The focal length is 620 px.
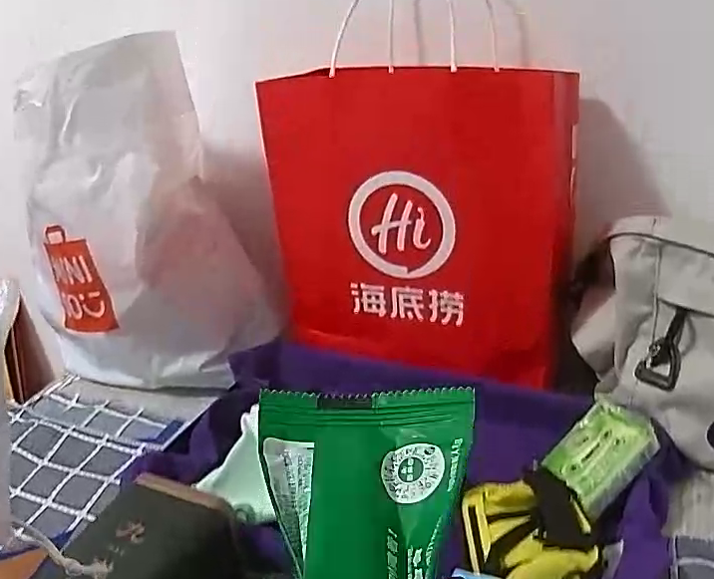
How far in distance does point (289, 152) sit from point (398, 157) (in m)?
0.09

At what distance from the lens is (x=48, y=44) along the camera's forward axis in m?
0.67

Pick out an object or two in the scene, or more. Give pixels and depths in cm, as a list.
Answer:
- green snack packet (379, 557): 11.3 cm

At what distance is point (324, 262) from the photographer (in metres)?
0.51

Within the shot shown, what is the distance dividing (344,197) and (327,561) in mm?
387

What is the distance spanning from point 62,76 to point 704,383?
0.53m

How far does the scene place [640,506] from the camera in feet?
1.11

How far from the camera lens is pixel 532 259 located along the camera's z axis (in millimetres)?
438

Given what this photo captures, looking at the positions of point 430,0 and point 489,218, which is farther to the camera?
point 430,0

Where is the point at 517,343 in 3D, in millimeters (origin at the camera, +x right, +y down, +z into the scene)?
(124, 39, 467)

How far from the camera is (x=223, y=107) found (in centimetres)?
62.1

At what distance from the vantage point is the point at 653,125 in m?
0.48

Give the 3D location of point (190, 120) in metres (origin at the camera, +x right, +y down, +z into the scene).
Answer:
(-0.137, -0.148, 0.495)

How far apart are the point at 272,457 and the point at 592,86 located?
18.42 inches

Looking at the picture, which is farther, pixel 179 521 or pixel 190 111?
pixel 190 111

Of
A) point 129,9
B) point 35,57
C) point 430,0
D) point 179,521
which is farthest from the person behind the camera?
point 35,57

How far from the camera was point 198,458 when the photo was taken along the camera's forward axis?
0.43 metres

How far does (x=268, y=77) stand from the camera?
590mm
